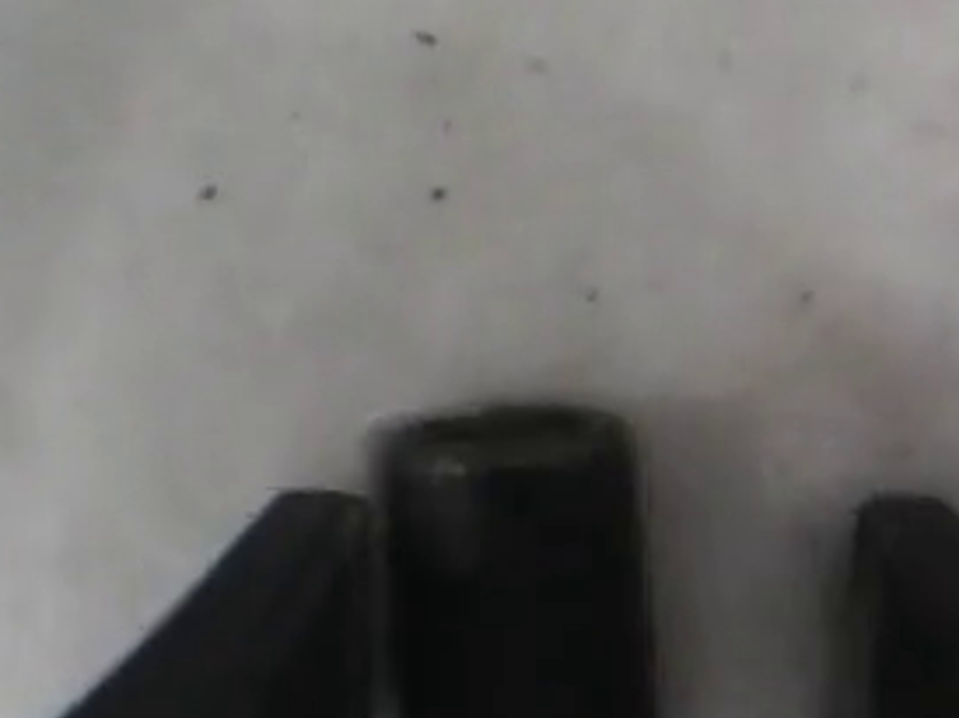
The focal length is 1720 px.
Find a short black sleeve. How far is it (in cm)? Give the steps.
Position in the image: (512, 695)
Edges: (396, 711), (657, 690)
Size in pixels = √((657 − 396)² + (711 − 690)²) = 262 px
True size ≈ 1.8 cm
Distance from the camera = focal length × true size ÷ size in pixels = 1720 × 1.8 ÷ 262 = 11.8 cm
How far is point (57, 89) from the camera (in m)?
0.132
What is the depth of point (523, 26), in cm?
12.9
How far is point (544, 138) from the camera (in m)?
0.130
